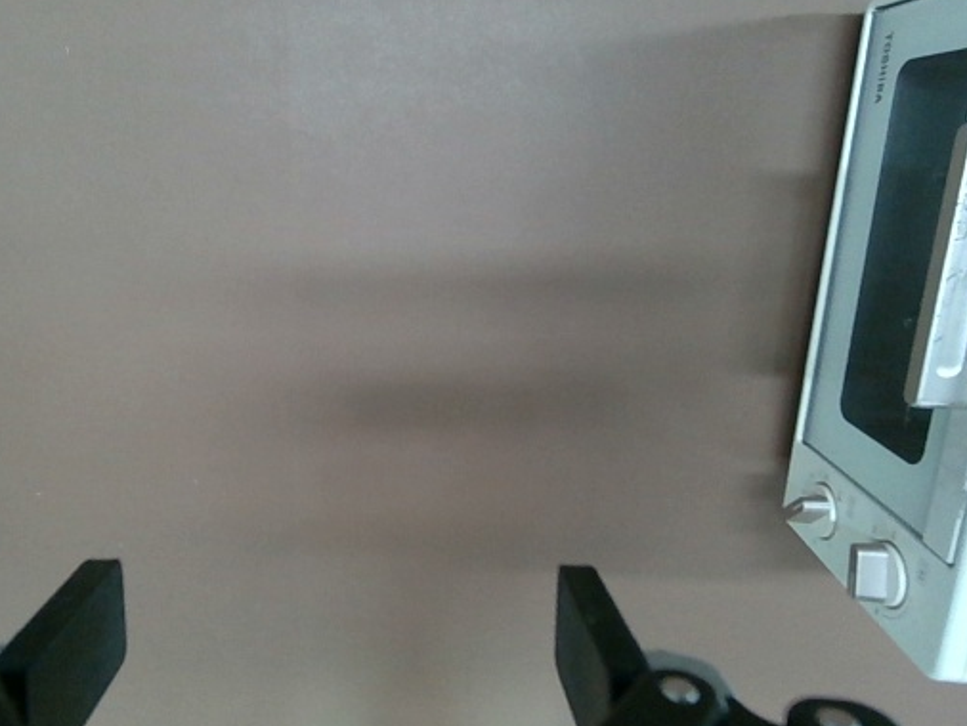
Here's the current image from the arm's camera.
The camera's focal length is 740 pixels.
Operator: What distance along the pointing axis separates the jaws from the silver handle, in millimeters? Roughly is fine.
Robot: 194 millimeters
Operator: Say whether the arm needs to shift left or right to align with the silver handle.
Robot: Right
